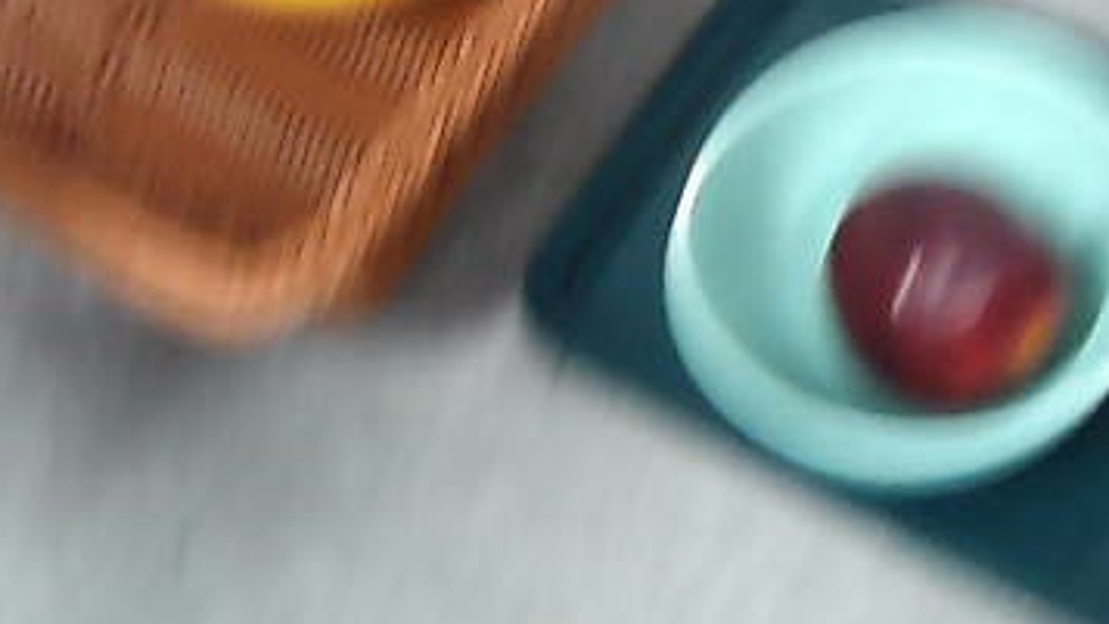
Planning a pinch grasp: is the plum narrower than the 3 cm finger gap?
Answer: No
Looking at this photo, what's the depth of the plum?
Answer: 34 cm
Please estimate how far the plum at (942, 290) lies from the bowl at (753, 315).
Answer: 5 cm
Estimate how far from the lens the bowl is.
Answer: 36 cm
